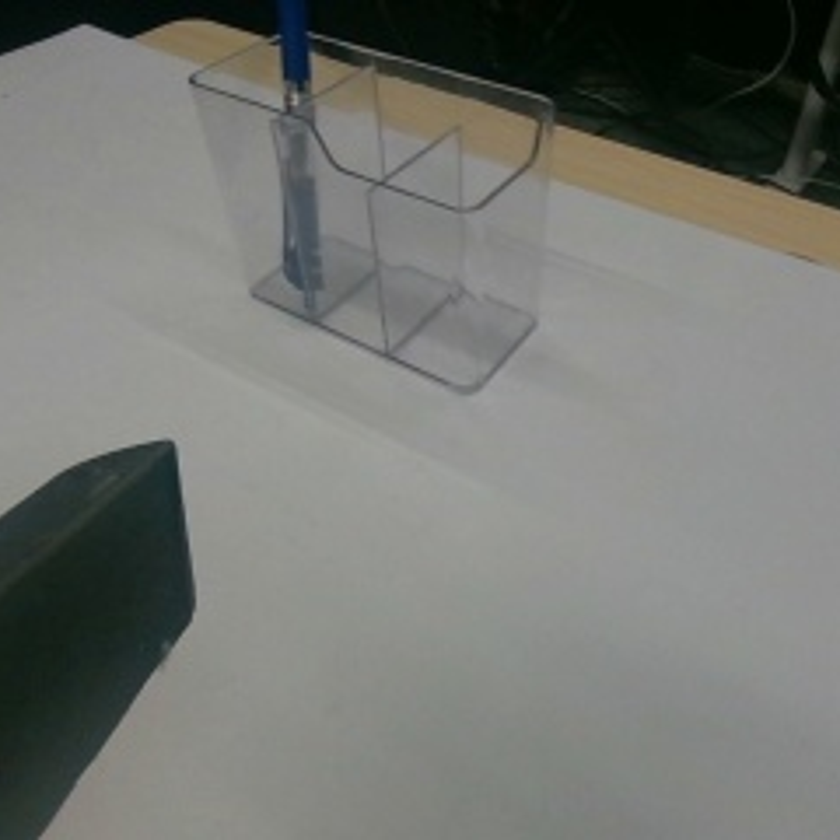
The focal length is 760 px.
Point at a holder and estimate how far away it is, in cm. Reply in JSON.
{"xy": [383, 218], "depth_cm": 26.6}
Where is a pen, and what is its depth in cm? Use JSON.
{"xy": [302, 159], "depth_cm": 26.8}
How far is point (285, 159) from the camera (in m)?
0.273
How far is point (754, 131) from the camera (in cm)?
181.8
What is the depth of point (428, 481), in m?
0.278
